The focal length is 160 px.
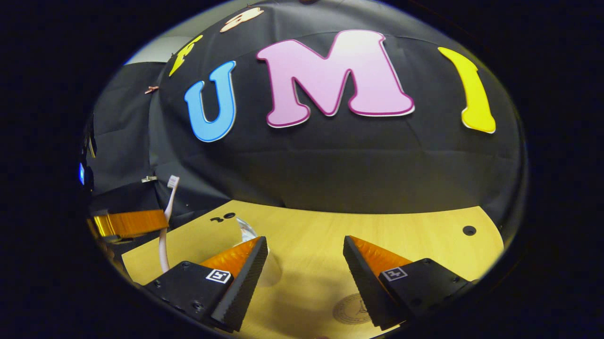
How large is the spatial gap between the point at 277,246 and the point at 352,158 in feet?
1.059

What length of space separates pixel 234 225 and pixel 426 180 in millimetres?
638

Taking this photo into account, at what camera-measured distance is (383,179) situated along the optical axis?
1.165ft

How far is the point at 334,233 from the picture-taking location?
372mm

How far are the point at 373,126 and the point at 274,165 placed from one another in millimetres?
307

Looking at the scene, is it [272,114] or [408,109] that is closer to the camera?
[408,109]

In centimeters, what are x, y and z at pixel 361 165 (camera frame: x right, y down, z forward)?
(14.8, -2.6, 36.2)

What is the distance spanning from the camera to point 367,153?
34.1cm

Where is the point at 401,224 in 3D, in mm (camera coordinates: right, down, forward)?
(273, 158, 334)

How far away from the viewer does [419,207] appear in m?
0.341

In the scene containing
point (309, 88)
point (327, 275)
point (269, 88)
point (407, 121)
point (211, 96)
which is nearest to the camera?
point (327, 275)

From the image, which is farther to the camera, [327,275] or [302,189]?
[302,189]

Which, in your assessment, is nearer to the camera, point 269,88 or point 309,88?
point 309,88

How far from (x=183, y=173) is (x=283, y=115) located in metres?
0.704

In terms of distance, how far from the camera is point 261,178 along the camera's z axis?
20.39 inches

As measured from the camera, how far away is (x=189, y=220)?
2.271 ft

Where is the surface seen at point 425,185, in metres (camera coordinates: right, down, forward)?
(0.332, 0.036, 0.310)

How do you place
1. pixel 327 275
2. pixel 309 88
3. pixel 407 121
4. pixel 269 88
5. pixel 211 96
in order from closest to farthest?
pixel 327 275, pixel 407 121, pixel 309 88, pixel 269 88, pixel 211 96

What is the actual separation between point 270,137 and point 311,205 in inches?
10.96

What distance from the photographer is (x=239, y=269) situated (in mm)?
80

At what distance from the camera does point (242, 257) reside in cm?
9.9

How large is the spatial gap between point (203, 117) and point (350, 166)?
1.819ft

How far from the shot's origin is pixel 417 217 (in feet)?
1.091
